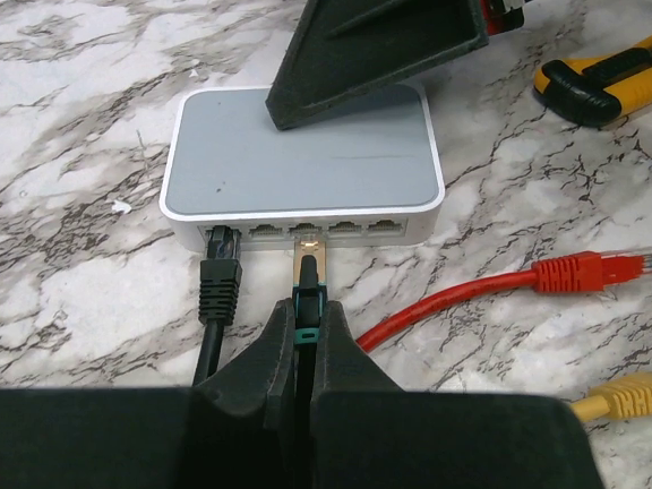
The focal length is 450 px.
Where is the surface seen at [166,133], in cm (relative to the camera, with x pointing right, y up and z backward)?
(-7.5, 5.2, -21.0)

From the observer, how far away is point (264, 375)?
0.279 feet

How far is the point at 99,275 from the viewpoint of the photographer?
171 millimetres

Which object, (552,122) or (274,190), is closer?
(274,190)

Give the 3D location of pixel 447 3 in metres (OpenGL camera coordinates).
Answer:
(0.041, 0.082, -0.151)

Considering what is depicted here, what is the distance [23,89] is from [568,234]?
0.268 metres

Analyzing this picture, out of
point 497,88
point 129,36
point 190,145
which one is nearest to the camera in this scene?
point 190,145

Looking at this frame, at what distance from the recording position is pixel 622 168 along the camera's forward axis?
0.190 meters

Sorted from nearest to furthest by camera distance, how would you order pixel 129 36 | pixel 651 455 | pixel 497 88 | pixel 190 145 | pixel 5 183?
1. pixel 651 455
2. pixel 190 145
3. pixel 5 183
4. pixel 497 88
5. pixel 129 36

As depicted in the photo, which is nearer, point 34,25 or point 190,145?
point 190,145

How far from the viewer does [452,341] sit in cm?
15.3

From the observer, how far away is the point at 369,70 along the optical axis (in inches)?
6.39

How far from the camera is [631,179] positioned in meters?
0.186

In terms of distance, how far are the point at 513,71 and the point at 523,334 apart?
14.1 centimetres

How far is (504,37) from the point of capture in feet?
0.785

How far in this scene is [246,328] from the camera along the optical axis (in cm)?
15.8

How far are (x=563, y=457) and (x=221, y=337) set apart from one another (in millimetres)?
130

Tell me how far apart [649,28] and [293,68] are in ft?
0.683

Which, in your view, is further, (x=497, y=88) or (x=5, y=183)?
(x=497, y=88)

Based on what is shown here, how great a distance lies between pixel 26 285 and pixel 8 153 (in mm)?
76

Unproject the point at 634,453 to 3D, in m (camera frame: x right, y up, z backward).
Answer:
(0.095, -0.064, -0.132)

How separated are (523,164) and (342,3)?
0.101 m

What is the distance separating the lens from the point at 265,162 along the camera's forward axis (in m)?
0.169
